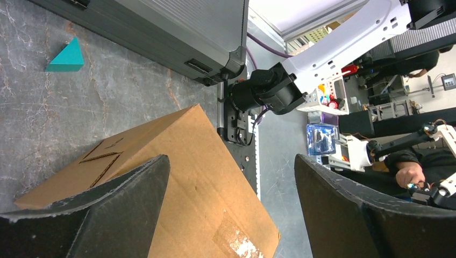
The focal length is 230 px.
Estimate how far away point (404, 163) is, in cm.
97.0
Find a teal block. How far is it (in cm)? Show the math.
Location: (67, 62)
Edges: (59, 53), (77, 70)
Size in the image = √((77 − 59)² + (70 − 53)²) = 25 px
Physical size ≈ 2.7 cm
Distance = focal length × physical size / size in the image = 230 × 2.7 / 25 = 24.8 cm
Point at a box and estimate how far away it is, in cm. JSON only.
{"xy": [215, 224], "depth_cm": 17.2}
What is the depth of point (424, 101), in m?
4.765
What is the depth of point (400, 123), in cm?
347.2
